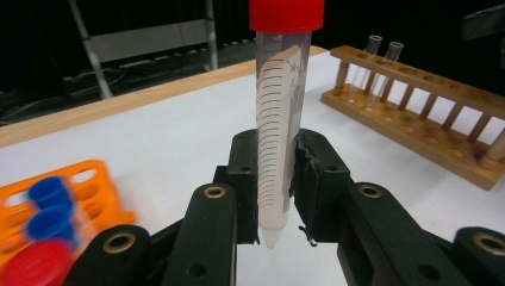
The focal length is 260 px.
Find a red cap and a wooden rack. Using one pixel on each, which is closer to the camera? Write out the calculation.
Red cap: pixel (279, 16), depth ≈ 6.7 cm
Wooden rack: pixel (472, 159), depth ≈ 29.6 cm
Compare the depths: 6.7 < 29.6
Closer to the camera: red cap
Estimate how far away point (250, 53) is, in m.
2.302
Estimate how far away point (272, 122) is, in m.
0.084
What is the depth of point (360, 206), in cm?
6.5
